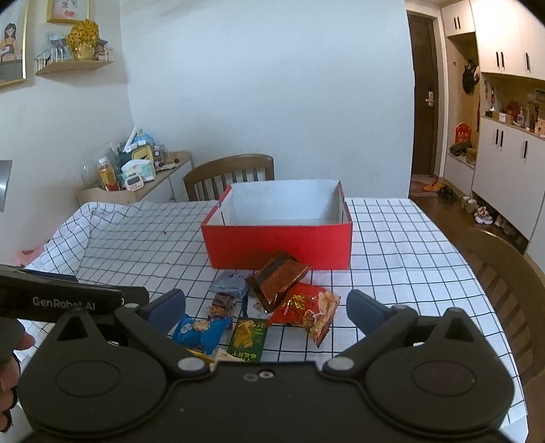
Q: Which lies at a shorter distance from the camera: the point at column 88, row 93 or the point at column 434, row 72?
A: Looking at the point at column 88, row 93 and the point at column 434, row 72, what sits nearer the lens is the point at column 88, row 93.
Q: Which lies at a shorter distance from the camera: the point at column 276, row 335 or the point at column 192, row 247?
A: Looking at the point at column 276, row 335 and the point at column 192, row 247, what sits nearer the lens is the point at column 276, row 335.
Q: Which lies at a shorter distance from the camera: the point at column 449, row 198 or the point at column 153, row 42?
A: Looking at the point at column 449, row 198 and the point at column 153, row 42, what sits nearer the lens is the point at column 153, row 42.
Q: The point at column 169, row 125 is how far from the camera? I need it in cm. Round it.
A: The estimated depth of the point at column 169, row 125 from the camera is 130cm.
Q: Please compute the straight-line distance between the point at column 88, row 93 and the point at column 153, row 42. I need it in cm. Round it.
A: Taking depth into account, the point at column 88, row 93 and the point at column 153, row 42 are 48cm apart.
Q: How far apart are the point at column 434, row 72 and the point at column 276, row 335 in real space, point to point? I need it in cm. Round it.
A: The distance of the point at column 434, row 72 from the point at column 276, row 335 is about 327cm.
